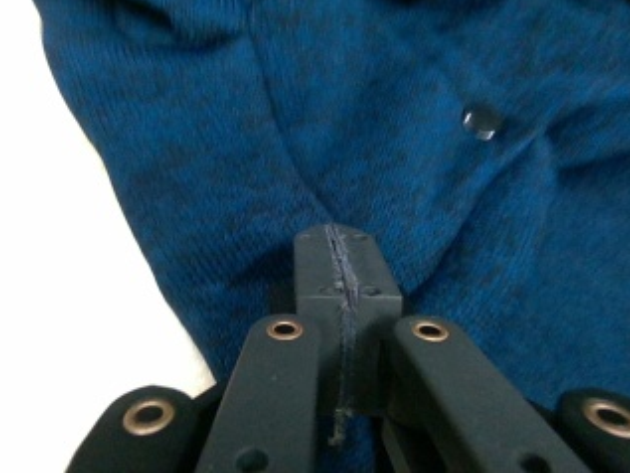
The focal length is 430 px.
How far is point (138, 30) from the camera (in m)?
0.13
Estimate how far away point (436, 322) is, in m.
0.07
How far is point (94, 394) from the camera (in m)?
0.10
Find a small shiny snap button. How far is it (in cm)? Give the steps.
Location: (481, 120)
Opposite edges: (464, 110), (495, 131)
Apparent size = √((495 - 464)² + (131 - 110)²) = 37 px
True size ≈ 1.1 cm
Depth = focal length · true size / apparent size = 430 · 1.1 / 37 = 12.8 cm
